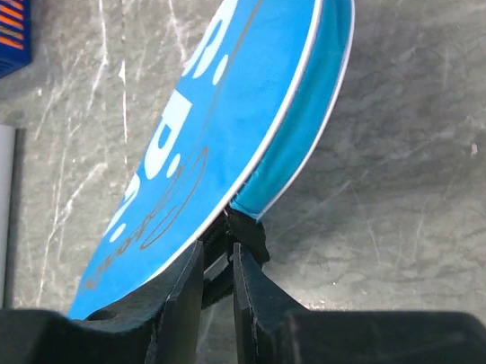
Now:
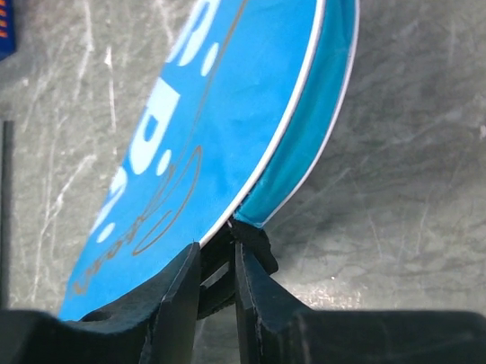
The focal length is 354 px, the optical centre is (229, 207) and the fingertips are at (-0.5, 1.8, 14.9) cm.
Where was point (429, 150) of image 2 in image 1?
[425, 165]
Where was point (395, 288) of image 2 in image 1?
[393, 294]
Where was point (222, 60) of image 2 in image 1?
[230, 69]
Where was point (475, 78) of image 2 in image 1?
[467, 101]
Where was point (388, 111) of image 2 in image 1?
[387, 129]
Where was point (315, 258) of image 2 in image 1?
[318, 264]
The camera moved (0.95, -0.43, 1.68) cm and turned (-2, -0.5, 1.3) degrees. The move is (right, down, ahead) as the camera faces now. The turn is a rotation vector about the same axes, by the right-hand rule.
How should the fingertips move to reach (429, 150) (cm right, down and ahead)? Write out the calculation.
Match in image 1: (425, 165)
Lens distortion: small
Corrected for the turn = (425, 165) rotated by (2, 0.5, -1.3) degrees = (429, 148)
Parallax in y = 148 − 150 = -2 px, too small to triangulate
Depth ≈ 23.1 cm
Right of the camera ≈ 13.2 cm
Down from the camera ≈ -3.8 cm
Offset = (right, down, depth) − fingertips = (13.2, -3.8, 23.1) − (-0.5, 1.8, 14.9) = (13.7, -5.6, 8.2) cm
Between the fingers? no
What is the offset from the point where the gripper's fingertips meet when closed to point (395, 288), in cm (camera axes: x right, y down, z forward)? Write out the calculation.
Match in image 1: (393, 294)
Lens distortion: small, but the shift is too small to rely on once the turn is undone
Depth ≈ 24.5 cm
Right of the camera = (x − centre x) × depth / focal length = (395 − 229) × 24.5 / 354 = 11.5 cm
Down from the camera = (y − centre y) × depth / focal length = (288 − 207) × 24.5 / 354 = 5.6 cm
Offset = (right, down, depth) − fingertips = (11.5, 5.6, 24.5) − (-0.5, 1.8, 14.9) = (12.0, 3.8, 9.6) cm
Between the fingers? no
